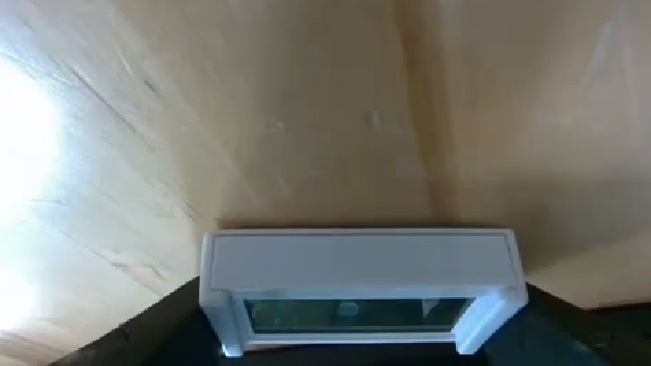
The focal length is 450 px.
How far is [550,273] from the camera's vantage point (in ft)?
0.353

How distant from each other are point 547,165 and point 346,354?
9.7 centimetres

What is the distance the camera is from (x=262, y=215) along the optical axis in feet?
0.280

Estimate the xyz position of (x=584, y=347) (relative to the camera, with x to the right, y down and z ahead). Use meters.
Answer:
(0.040, 0.025, 0.067)

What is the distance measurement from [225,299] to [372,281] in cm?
2.8

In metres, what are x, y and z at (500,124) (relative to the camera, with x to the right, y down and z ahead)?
(0.026, -0.009, 0.068)

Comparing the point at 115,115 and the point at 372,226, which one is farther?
the point at 372,226

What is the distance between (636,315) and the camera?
0.413 feet

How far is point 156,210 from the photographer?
8.2 cm

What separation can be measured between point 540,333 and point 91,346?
0.245 ft

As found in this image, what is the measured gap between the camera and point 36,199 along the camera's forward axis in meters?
0.079

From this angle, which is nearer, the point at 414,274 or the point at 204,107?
the point at 204,107

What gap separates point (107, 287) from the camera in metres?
0.106

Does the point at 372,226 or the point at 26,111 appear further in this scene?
the point at 372,226

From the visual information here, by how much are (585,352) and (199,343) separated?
64 millimetres

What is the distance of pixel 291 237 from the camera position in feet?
0.289

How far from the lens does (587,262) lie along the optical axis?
0.339 feet

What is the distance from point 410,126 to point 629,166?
0.133 ft

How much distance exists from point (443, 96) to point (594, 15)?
1.9cm

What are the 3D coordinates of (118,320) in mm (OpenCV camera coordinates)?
(-60, 39, 123)

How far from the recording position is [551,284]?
113 mm
